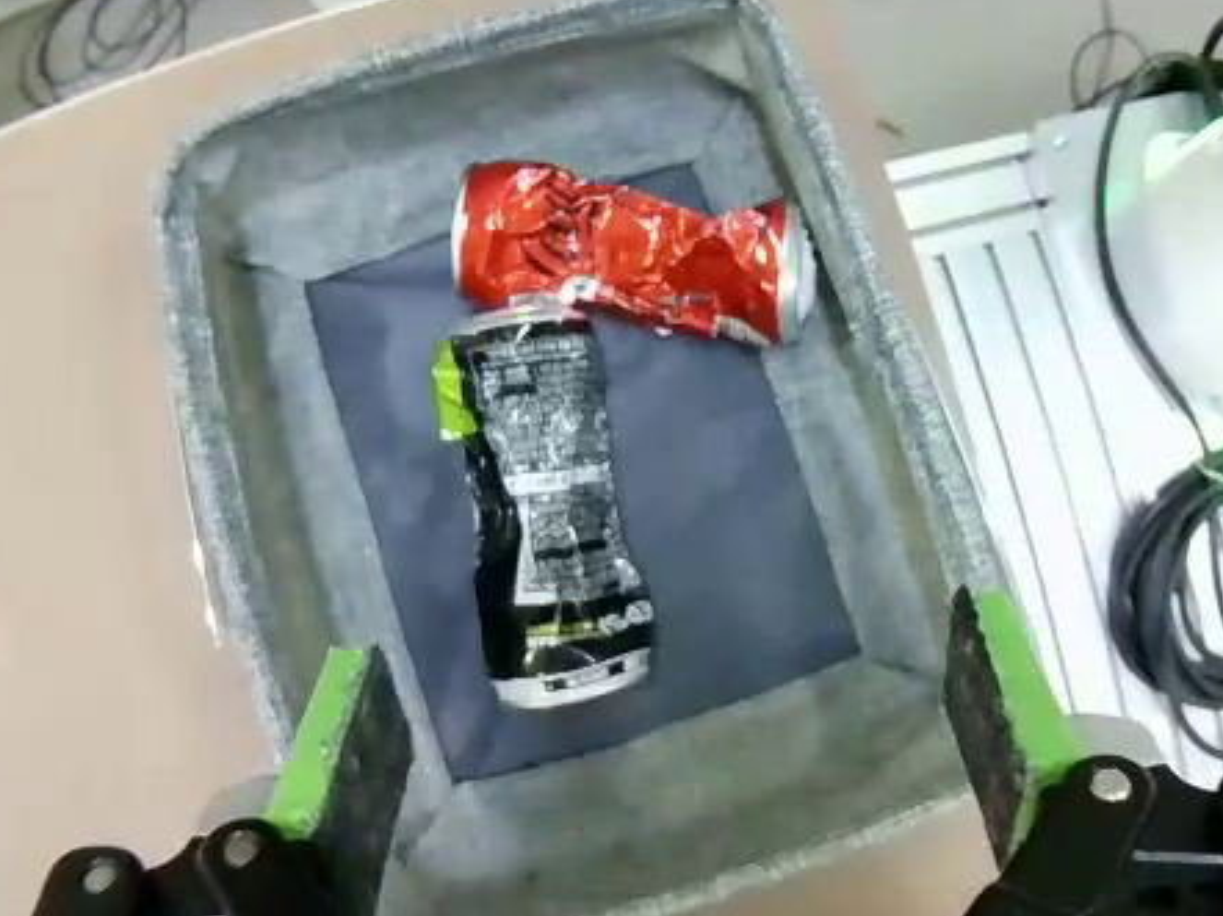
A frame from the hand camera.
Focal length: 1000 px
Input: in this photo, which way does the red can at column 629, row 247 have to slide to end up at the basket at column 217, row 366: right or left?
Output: left
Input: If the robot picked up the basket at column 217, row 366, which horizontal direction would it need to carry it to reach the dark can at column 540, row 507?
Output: right
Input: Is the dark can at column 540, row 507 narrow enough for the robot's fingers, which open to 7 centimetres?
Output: yes
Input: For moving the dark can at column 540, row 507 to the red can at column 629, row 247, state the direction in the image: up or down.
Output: up
